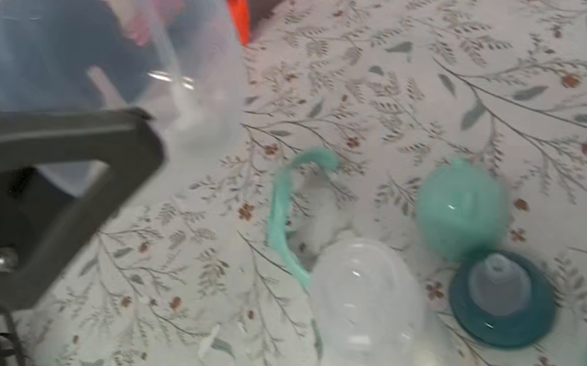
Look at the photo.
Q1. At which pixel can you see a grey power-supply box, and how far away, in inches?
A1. The camera can't see the grey power-supply box from here.

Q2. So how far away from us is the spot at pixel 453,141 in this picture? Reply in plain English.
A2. 18.2 inches or so.

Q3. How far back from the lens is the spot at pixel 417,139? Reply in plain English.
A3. Roughly 18.8 inches from the viewpoint.

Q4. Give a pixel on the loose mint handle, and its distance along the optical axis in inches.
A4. 282,213, 16.2 inches

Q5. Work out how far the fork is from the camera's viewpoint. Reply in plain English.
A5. The camera can't see the fork from here.

